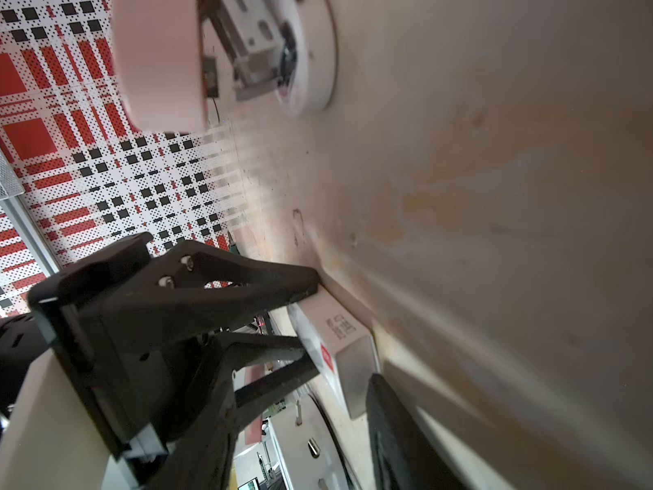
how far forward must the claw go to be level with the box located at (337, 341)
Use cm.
Something like 0.7 cm.
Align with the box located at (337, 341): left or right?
That's right.
